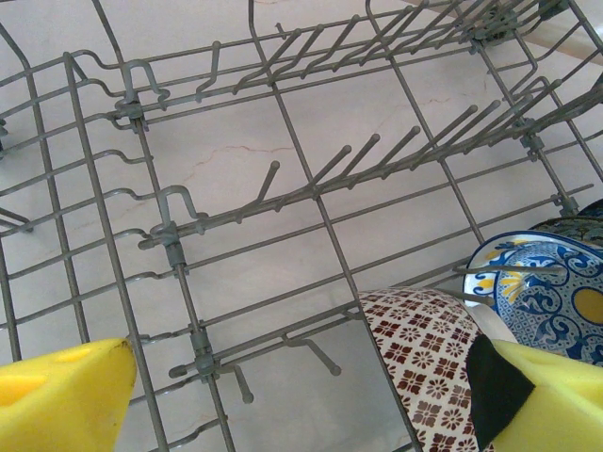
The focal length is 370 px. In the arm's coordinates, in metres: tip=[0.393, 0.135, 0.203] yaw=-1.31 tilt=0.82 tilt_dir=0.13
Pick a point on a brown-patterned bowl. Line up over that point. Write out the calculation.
Brown-patterned bowl: at (424, 367)
Going straight down, the gripper lands at: (268, 357)
Error right in the image ≈ 0.062 m
Error up in the image ≈ -0.004 m
Image right, in the arm's axes = (cos(yaw), sin(yaw)) = (cos(-1.31), sin(-1.31)) = (0.258, -0.966)
Image up, in the arm's axes = (-sin(yaw), cos(yaw)) = (0.966, 0.258)
Move = error right × image right + error up × image up = 0.062 × (0.258, -0.966) + (-0.004) × (0.966, 0.258) = (0.012, -0.061) m
Target = tip + move = (0.393, 0.135) + (0.012, -0.061) = (0.405, 0.074) m
Distance to move = √(0.012² + (-0.061)²) = 0.062 m
Already lined up (within 0.02 m)? 0.062 ≥ 0.02, so no
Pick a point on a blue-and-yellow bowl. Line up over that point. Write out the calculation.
Blue-and-yellow bowl: at (546, 292)
Going straight down, the gripper lands at: (268, 357)
Error right in the image ≈ 0.191 m
Error up in the image ≈ 0.043 m
Image right, in the arm's axes = (cos(yaw), sin(yaw)) = (cos(-1.31), sin(-1.31)) = (0.258, -0.966)
Image up, in the arm's axes = (-sin(yaw), cos(yaw)) = (0.966, 0.258)
Move = error right × image right + error up × image up = 0.191 × (0.258, -0.966) + 0.043 × (0.966, 0.258) = (0.091, -0.173) m
Target = tip + move = (0.393, 0.135) + (0.091, -0.173) = (0.484, -0.038) m
Distance to move = √(0.091² + (-0.173)²) = 0.195 m
Already lined up (within 0.02 m)? 0.195 ≥ 0.02, so no
